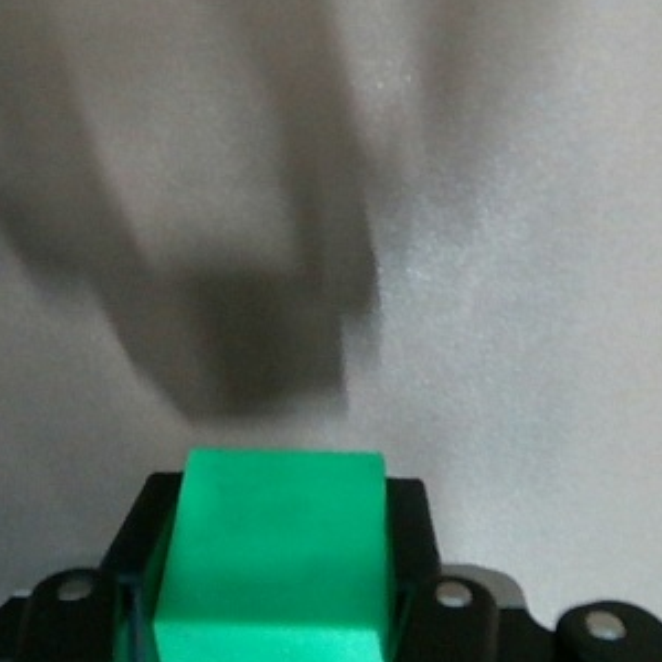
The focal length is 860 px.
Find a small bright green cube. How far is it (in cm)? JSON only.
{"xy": [274, 594], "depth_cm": 12.7}
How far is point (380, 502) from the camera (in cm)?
14.2
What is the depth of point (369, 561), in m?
0.13
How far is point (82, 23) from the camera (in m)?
0.14
